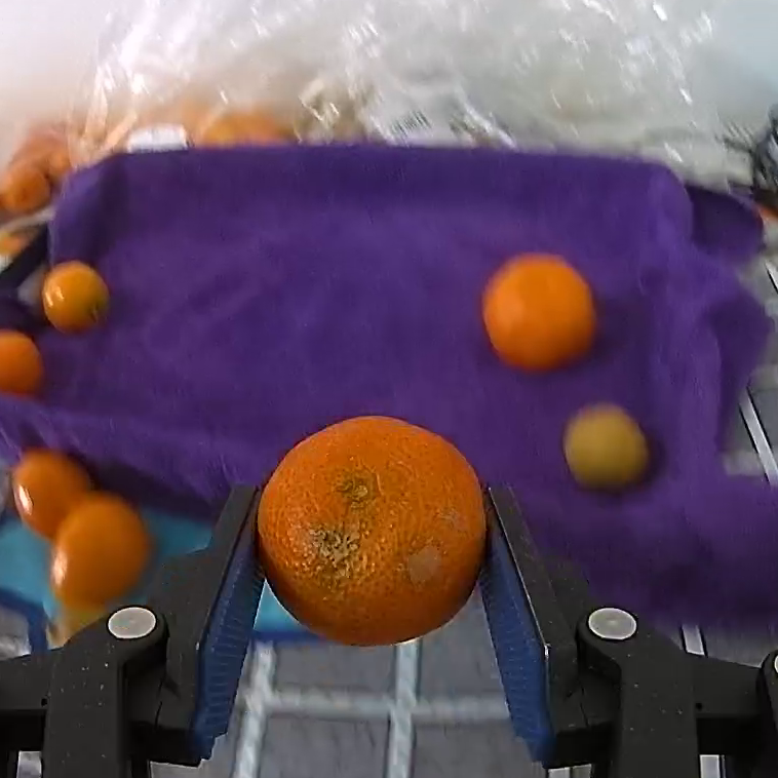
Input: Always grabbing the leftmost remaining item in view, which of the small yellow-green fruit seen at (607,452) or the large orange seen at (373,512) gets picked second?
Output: The small yellow-green fruit
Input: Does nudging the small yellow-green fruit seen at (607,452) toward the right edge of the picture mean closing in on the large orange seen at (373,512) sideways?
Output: No
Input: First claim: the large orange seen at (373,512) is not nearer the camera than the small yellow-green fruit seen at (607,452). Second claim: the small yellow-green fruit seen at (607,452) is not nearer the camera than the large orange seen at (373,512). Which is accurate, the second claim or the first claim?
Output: The second claim
